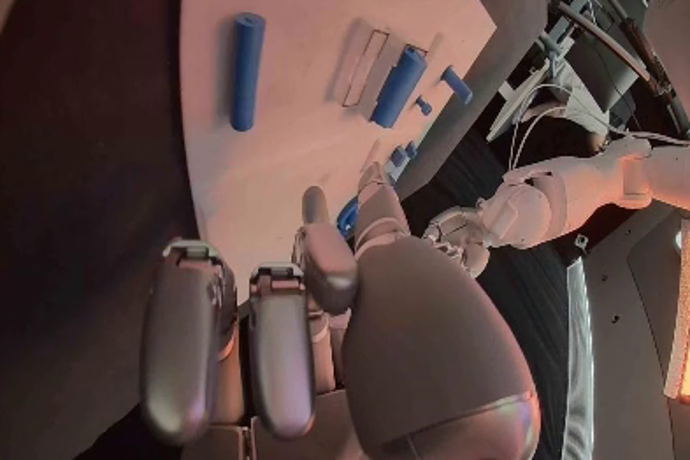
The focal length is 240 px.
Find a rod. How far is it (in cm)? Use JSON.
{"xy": [246, 67], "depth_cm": 8.9}
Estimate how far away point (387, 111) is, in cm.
19.4
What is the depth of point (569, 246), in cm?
238.9
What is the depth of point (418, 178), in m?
0.676
